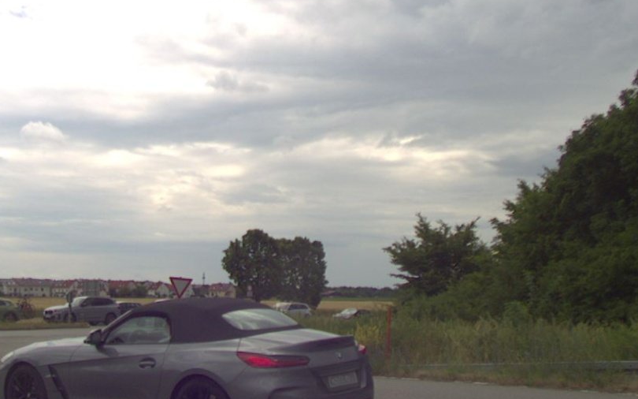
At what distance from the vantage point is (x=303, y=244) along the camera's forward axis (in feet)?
260

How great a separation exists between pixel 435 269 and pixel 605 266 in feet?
75.6

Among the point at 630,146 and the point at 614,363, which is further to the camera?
the point at 630,146

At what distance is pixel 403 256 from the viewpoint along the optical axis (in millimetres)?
44839

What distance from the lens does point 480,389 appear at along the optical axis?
6.44 m

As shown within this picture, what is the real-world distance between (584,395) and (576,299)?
1234cm

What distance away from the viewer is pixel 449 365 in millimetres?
6046

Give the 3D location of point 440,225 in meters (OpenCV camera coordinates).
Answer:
(6.55, 1.53, 45.28)

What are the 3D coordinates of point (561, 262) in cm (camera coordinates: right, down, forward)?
(757, 204, 2648)

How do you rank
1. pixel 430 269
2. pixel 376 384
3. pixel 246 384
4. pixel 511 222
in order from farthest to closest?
pixel 430 269, pixel 511 222, pixel 246 384, pixel 376 384

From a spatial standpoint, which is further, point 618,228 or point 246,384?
point 618,228

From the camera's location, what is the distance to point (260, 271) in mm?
72844

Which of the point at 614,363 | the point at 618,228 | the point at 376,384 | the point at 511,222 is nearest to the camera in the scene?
the point at 376,384

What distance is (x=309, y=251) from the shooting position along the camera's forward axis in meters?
79.8

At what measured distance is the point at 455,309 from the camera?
117 ft

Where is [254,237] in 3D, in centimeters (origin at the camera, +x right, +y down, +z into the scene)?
(-617, 354, 7425)

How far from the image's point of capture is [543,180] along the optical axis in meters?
29.7

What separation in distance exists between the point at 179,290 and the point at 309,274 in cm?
5170

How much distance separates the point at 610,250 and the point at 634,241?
909mm

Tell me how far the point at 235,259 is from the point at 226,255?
6.80 feet

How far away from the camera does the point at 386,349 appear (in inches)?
227

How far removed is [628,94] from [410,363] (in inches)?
934
